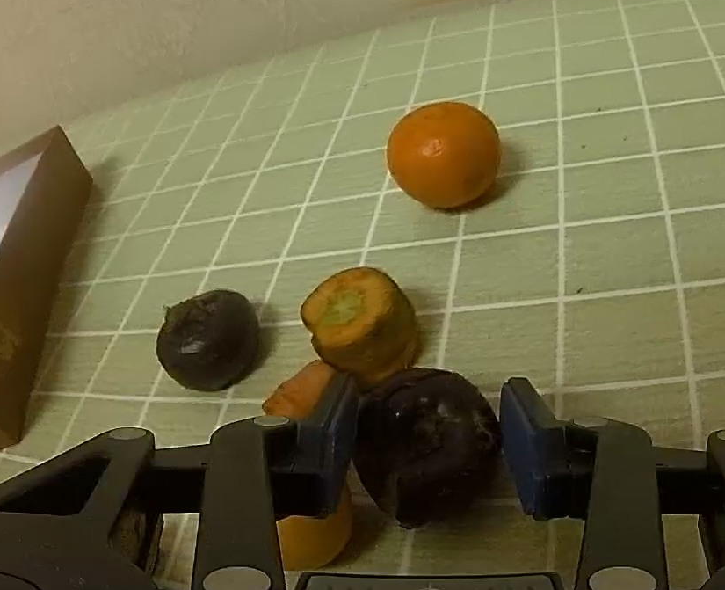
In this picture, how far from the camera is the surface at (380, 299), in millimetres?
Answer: 200 millimetres
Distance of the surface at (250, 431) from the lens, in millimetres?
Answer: 98 millimetres
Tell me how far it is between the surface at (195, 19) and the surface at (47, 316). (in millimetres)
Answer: 261 millimetres
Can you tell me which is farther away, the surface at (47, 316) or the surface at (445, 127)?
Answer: the surface at (47, 316)
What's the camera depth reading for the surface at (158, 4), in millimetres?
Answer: 447 millimetres
